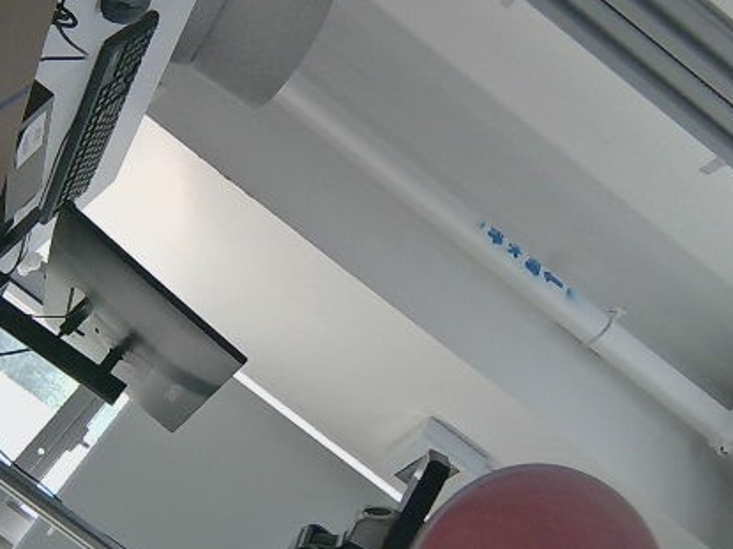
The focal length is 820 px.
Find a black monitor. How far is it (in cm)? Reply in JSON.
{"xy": [124, 322], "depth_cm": 119.2}
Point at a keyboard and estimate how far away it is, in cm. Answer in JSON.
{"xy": [120, 53], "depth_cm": 126.0}
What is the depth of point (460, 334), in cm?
252.9
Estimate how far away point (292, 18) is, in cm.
208.9
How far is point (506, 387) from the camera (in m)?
2.508
